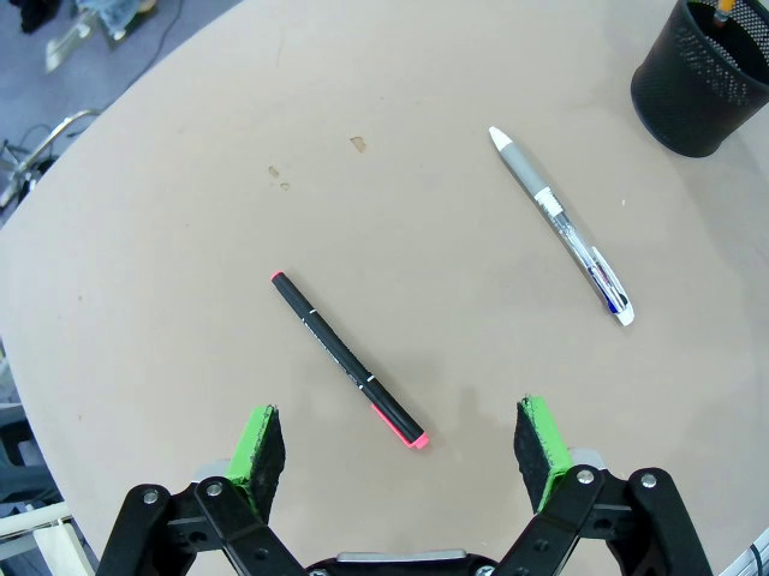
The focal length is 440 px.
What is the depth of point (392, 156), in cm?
26.1
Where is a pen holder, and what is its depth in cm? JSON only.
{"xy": [701, 83], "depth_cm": 16.8}
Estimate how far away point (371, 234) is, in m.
0.258
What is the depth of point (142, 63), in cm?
139.6
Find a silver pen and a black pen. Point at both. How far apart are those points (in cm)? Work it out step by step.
Silver pen: pixel (589, 257), depth ~ 23.0 cm
Black pen: pixel (388, 408), depth ~ 23.5 cm
Gap in the image plane ~ 14.2 cm
Depth gap = 23.5 - 23.0 = 0.5 cm
Total distance = sqrt(gap in the image plane**2 + depth gap**2) = sqrt(14.2**2 + 0.5**2) = 14.2 cm
